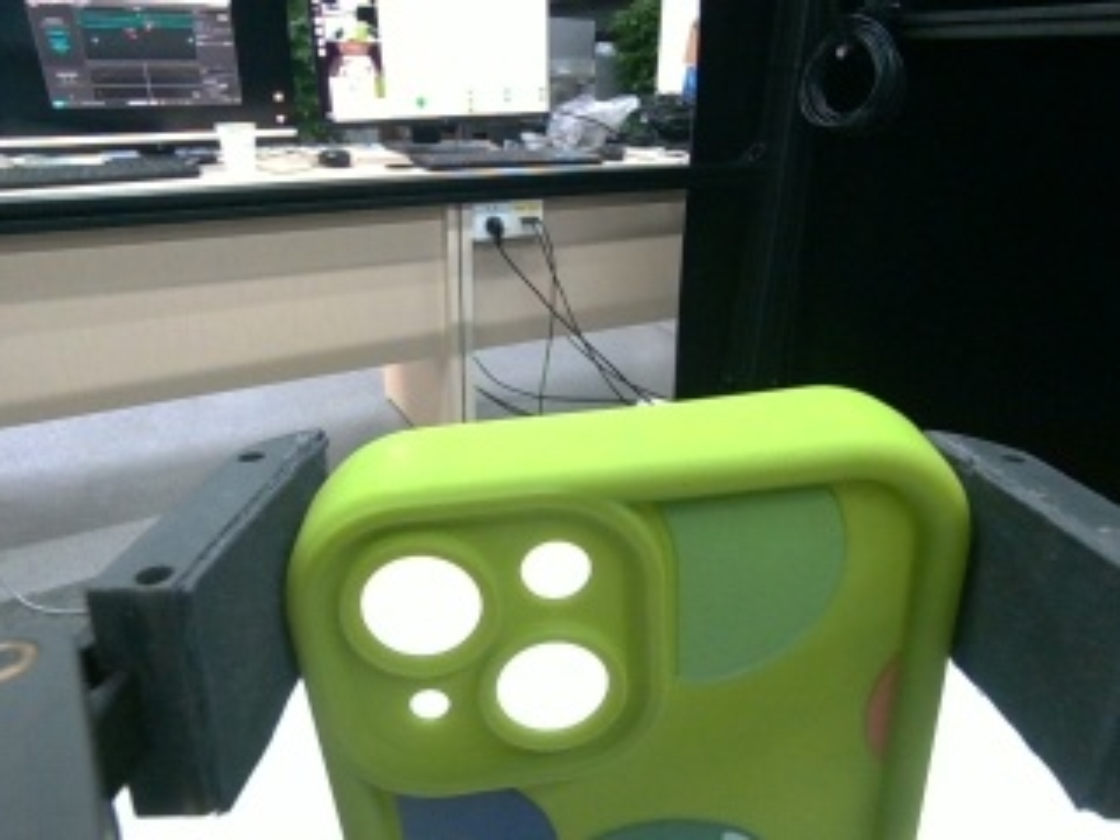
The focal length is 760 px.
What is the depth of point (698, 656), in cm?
8.8
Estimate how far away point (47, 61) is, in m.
1.512
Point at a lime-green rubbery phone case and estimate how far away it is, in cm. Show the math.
Pixel: (624, 596)
Edge pixels: (288, 612), (953, 612)
Size in the image = 953 − 288 = 665 px
Physical size ≈ 7.6 cm
Depth = focal length × physical size / size in the image = 760 × 7.6 / 665 = 8.7 cm
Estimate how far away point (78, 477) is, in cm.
194.9
